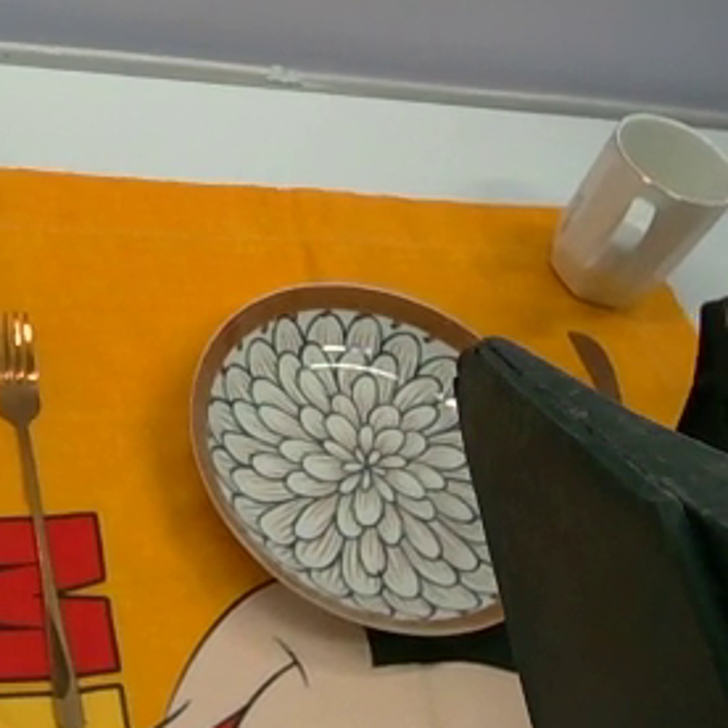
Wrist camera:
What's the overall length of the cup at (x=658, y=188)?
I'd say 126 mm.
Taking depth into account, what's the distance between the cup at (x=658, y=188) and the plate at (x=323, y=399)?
I get 236 mm.
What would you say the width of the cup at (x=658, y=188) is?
About 77 mm, judging by the image.
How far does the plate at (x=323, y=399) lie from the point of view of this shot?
Estimated at 563 mm.
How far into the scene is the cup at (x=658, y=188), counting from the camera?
602 mm, roughly.
